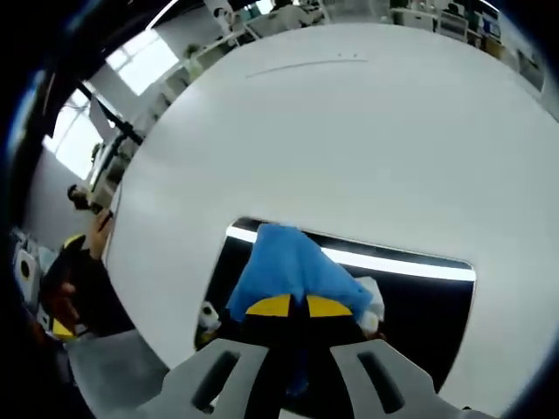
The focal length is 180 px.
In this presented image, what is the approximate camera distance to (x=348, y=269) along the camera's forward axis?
12.8cm

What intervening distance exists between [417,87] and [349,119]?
0.15 meters

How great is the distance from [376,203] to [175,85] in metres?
4.94

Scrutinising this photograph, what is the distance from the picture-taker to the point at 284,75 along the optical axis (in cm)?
30.2

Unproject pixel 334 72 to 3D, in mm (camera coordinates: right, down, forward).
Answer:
(81, -257, 254)

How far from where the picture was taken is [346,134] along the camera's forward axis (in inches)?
7.28

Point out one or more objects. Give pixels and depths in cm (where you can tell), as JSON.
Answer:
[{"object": "mirror", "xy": [419, 306]}, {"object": "white bench", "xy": [349, 130], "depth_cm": 18.6}]

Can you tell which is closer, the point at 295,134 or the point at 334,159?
the point at 334,159

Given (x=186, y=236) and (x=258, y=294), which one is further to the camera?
(x=186, y=236)

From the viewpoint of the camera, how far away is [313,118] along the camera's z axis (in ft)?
0.70

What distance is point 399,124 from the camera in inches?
6.61

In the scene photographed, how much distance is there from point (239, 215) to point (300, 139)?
111 mm

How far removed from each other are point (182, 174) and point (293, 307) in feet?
0.91

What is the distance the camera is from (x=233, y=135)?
25.5 cm

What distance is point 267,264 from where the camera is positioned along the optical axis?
12.5cm

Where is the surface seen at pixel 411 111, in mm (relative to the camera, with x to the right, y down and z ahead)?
(156, -131, 169)

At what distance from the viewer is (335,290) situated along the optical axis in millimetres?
103

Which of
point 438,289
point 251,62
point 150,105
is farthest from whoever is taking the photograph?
point 150,105
